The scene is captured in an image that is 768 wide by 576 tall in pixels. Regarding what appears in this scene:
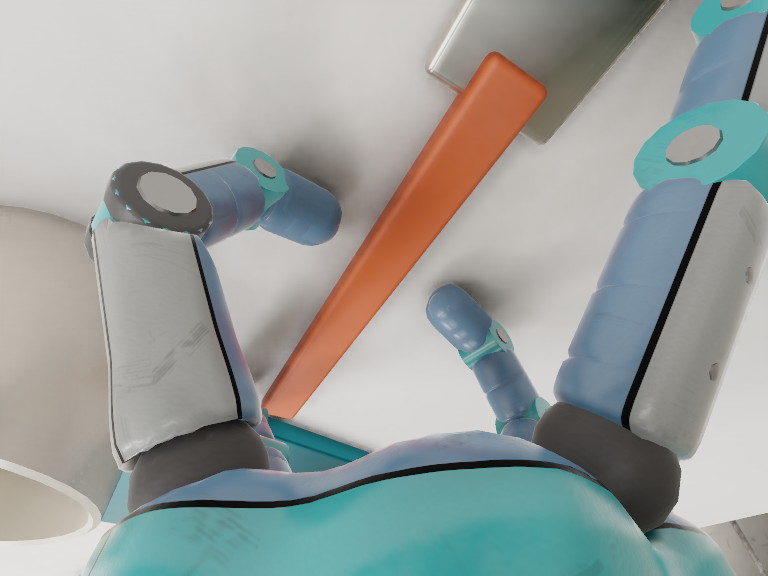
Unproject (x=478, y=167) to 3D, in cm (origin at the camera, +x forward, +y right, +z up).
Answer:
(9.4, 2.3, 2.9)

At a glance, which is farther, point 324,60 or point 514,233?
point 514,233

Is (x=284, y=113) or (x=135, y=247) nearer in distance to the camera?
(x=135, y=247)

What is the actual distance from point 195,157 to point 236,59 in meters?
0.027

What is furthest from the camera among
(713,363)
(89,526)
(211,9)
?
(89,526)

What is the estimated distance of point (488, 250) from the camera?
0.400 ft

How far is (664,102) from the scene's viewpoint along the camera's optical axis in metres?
0.092

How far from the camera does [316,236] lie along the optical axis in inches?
3.85

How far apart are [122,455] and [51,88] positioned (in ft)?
0.290

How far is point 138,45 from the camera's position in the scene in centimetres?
8.1

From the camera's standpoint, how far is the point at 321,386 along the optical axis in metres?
0.173

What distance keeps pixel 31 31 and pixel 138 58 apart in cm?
2.0

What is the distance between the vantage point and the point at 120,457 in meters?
0.045

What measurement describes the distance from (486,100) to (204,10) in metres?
0.060

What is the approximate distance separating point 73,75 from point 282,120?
0.045 m

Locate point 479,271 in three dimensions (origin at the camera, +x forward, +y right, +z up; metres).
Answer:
(0.128, 0.031, 0.005)

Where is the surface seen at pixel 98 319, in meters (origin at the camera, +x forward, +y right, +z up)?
(0.101, -0.075, -0.008)

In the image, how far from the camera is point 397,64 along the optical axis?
0.085 m

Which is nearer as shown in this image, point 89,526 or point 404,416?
point 89,526

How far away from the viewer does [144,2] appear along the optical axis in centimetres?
7.6

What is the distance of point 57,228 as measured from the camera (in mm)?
106

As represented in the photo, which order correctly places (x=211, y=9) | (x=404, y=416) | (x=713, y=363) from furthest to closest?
1. (x=404, y=416)
2. (x=211, y=9)
3. (x=713, y=363)

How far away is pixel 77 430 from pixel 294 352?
0.229 ft
